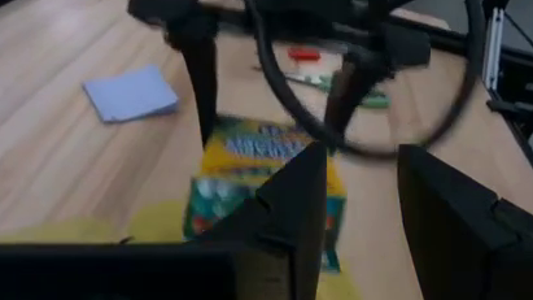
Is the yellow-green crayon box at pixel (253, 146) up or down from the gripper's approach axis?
Shift down.
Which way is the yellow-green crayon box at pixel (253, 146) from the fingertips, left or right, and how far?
Probably 5.3 cm left.
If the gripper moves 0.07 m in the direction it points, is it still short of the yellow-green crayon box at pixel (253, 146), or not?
Yes
